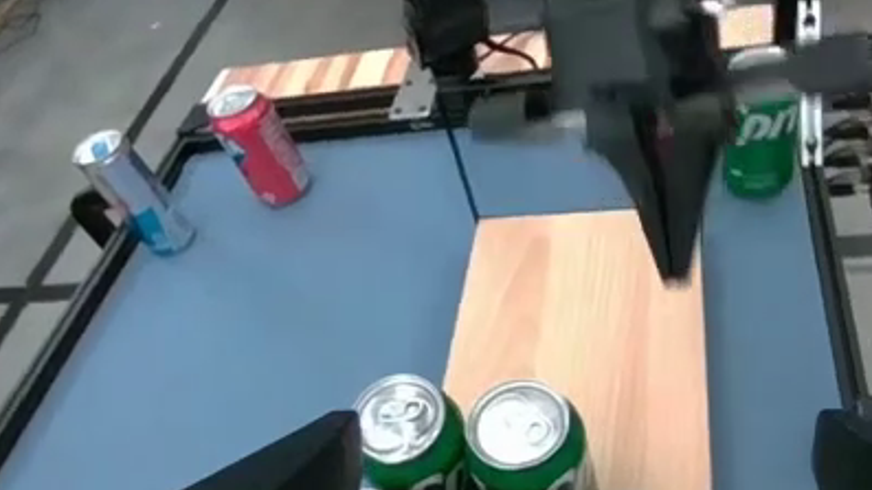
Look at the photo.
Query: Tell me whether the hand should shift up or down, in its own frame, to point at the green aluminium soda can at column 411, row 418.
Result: Down.
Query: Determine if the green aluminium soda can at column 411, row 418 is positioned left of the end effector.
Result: yes
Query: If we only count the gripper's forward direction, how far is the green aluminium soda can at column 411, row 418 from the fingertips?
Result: Approx. 9.3 inches.
